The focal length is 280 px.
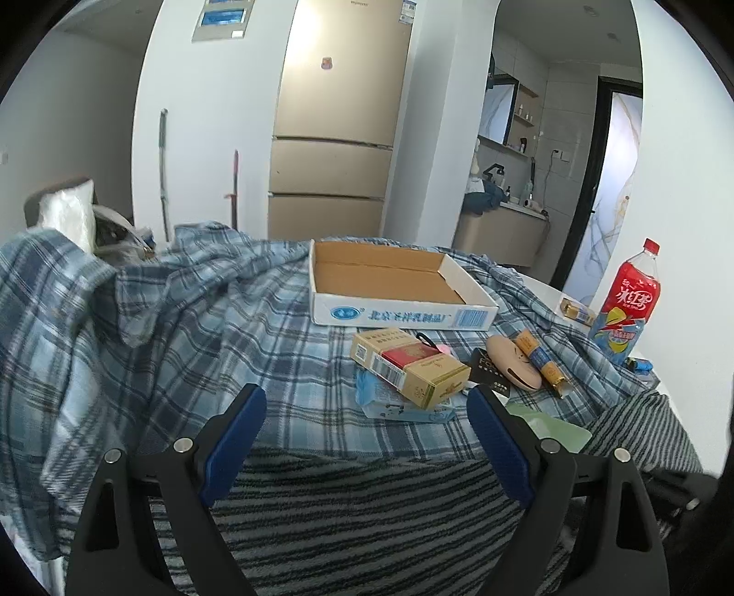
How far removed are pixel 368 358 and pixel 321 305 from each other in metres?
0.097

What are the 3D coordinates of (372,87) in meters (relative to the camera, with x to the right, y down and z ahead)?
(0.023, -0.940, 0.922)

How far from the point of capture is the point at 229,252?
16.83 inches

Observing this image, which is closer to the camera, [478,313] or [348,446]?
[348,446]

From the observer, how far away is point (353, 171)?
1.127 meters

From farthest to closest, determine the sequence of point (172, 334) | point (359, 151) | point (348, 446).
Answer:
point (359, 151), point (172, 334), point (348, 446)

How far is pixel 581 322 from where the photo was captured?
451 millimetres

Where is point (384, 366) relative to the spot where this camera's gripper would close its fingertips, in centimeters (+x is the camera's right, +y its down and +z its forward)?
(1.4, 1.0, 8.6)

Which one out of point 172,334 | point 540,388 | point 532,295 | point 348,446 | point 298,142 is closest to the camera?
point 348,446

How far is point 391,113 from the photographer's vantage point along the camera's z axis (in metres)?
1.011

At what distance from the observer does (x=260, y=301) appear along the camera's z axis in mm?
324

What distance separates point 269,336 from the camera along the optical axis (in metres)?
0.289

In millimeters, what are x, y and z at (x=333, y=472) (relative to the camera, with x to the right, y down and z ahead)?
(-20, 95, 144)

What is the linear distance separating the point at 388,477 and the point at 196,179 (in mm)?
1768

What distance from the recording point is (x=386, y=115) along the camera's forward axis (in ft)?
3.323

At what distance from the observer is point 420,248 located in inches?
21.14

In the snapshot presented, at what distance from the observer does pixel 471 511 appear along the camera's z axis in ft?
0.436

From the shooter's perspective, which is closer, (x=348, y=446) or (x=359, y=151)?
(x=348, y=446)

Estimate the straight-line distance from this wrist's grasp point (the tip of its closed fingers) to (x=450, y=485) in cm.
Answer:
9.7

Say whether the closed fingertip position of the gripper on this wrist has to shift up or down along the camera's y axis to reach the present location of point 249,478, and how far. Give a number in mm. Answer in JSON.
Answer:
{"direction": "down", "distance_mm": 60}

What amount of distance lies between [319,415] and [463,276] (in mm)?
324

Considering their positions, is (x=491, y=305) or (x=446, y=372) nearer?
(x=446, y=372)

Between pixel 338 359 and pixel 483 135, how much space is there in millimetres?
2222

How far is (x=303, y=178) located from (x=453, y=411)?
112.7 centimetres

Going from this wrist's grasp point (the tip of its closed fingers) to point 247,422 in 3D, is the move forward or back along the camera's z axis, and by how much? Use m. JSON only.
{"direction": "back", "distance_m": 0.042}

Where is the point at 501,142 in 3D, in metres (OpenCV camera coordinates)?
(1.025, -1.274, 1.699)

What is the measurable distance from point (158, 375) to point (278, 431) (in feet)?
0.388
